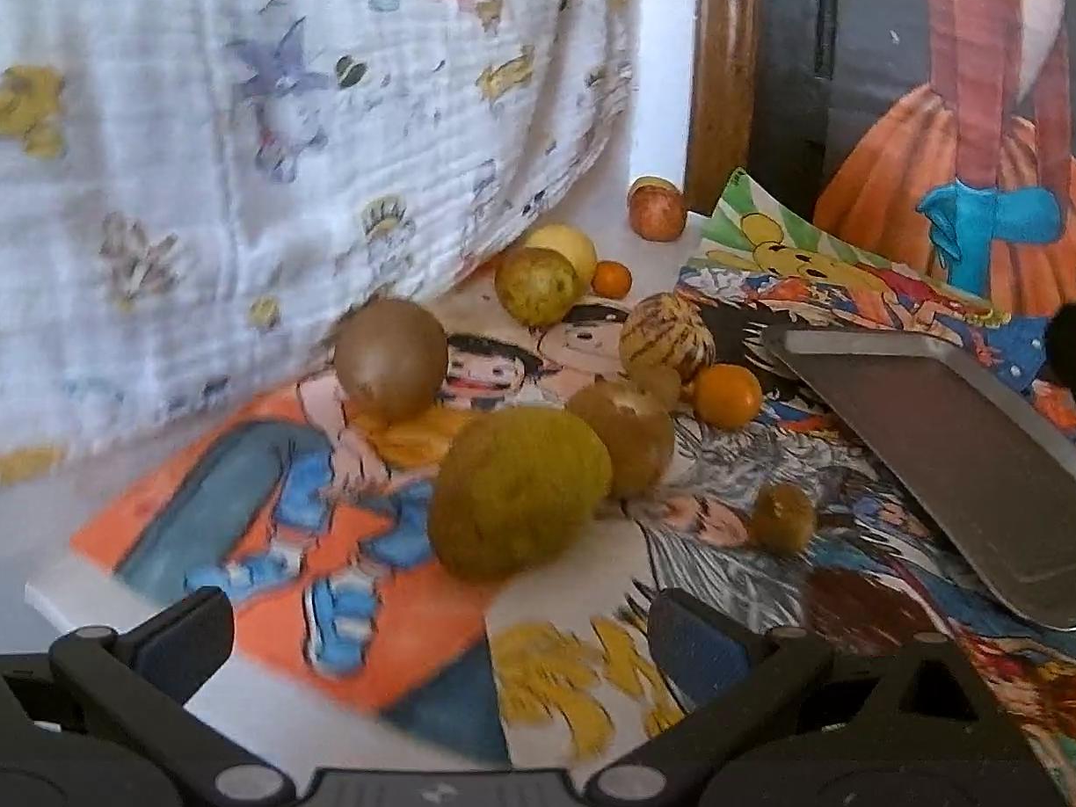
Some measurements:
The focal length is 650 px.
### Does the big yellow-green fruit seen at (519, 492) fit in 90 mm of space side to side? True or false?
true

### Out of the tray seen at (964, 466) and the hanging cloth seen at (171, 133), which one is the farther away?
the tray

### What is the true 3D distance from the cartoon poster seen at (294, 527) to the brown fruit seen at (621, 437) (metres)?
around 0.129 m

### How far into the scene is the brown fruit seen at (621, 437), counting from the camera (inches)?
around 9.7 in

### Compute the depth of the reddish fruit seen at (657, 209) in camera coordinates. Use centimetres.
around 62.2 cm

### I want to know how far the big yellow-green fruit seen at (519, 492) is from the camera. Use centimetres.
around 20.3 cm

